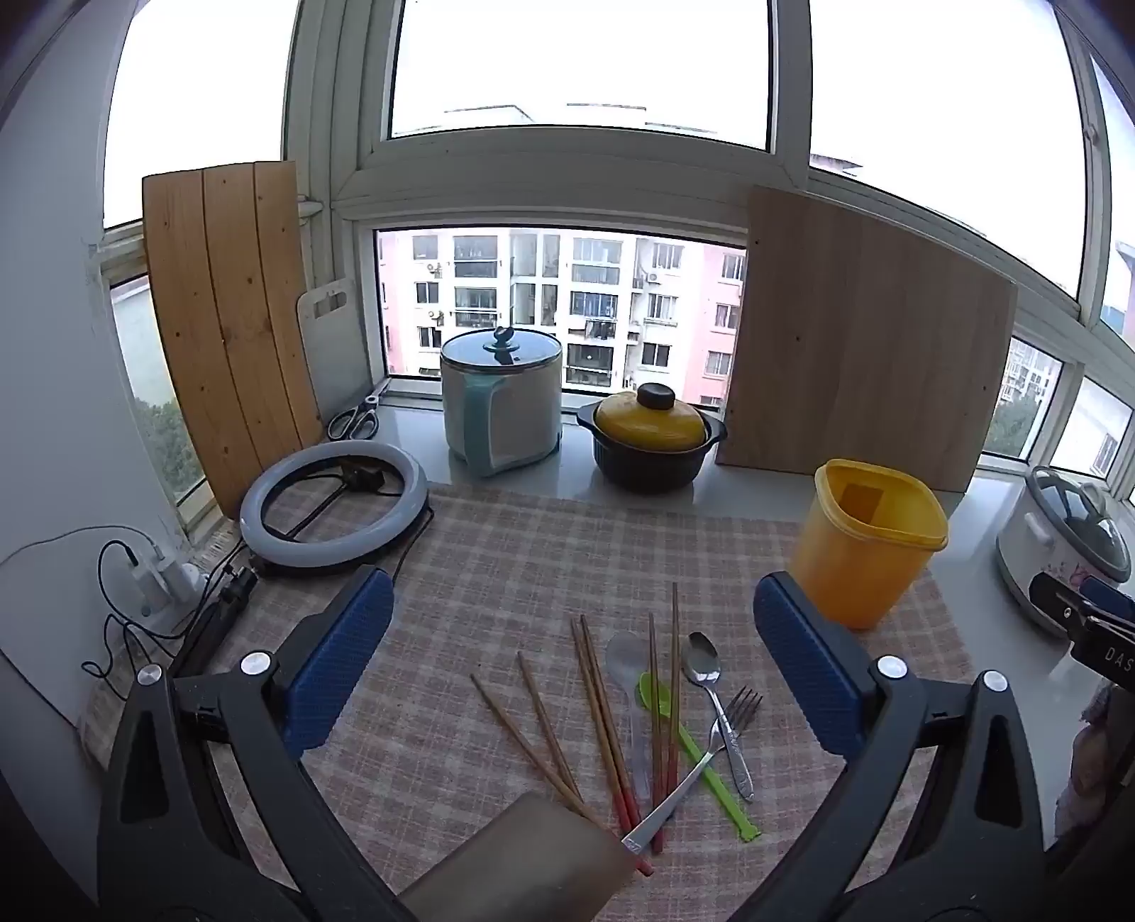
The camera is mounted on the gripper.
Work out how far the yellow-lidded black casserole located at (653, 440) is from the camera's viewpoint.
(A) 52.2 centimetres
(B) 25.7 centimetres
A
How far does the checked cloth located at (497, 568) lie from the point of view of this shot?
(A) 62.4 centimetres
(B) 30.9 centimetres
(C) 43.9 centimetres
C
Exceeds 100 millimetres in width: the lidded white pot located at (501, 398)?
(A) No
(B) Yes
B
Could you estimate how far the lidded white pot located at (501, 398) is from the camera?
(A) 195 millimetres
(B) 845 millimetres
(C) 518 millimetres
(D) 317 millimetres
C
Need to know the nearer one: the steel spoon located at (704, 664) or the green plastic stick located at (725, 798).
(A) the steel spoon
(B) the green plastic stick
B
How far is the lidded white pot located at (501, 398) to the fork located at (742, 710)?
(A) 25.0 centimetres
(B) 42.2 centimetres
B
